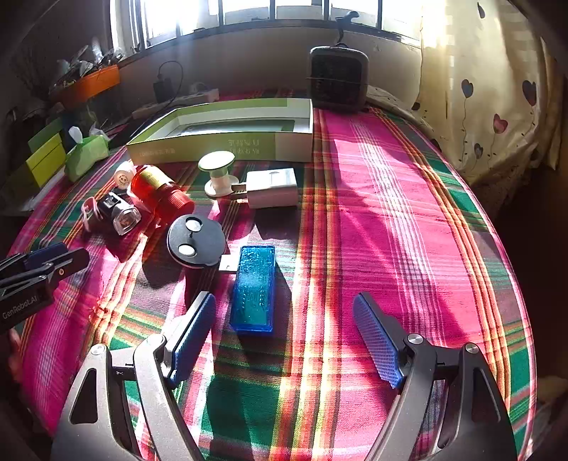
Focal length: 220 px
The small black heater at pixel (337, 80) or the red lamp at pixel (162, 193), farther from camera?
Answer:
small black heater
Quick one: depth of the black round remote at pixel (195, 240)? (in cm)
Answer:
13.5
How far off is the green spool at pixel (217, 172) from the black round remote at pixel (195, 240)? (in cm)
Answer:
7.1
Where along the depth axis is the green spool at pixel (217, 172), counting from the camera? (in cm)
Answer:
17.6
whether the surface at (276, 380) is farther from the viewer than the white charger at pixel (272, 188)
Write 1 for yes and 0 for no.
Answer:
0
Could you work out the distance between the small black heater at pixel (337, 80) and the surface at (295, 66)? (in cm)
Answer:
21.9
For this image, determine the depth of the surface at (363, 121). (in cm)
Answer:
32.8
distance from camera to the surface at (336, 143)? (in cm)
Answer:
25.6
